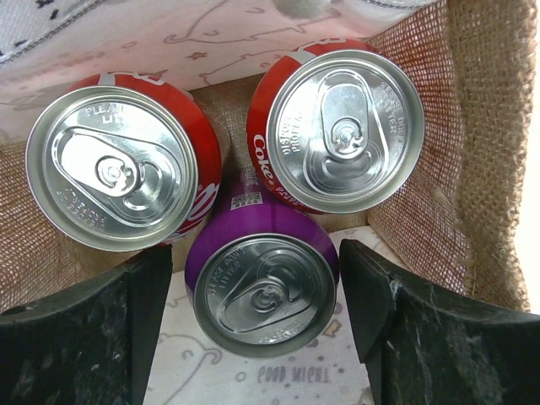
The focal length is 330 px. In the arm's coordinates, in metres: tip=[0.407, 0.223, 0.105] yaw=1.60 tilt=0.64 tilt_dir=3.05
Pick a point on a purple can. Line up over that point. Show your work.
Purple can: pixel (261, 295)
Going straight down, the gripper lands at: (256, 244)
Offset right in the picture ≈ 0.000 m
Offset up in the picture ≈ -0.009 m
Picture right, in the arm's axes = (cos(yaw), sin(yaw)) = (cos(1.60), sin(1.60)) = (-0.029, 1.000)
Picture up, in the arm's axes = (-sin(yaw), cos(yaw)) = (-1.000, -0.029)
Move = offset right · picture right + offset up · picture up = 0.000 · (-0.029, 1.000) + (-0.009) · (-1.000, -0.029) = (0.009, 0.000) m
Target = tip + move = (0.407, 0.223) + (0.009, 0.000) = (0.416, 0.223) m
Length of the move = √(0.009² + 0.000²) = 0.009 m
Lined up before moving (within 0.02 m)? 0.009 < 0.02, so yes
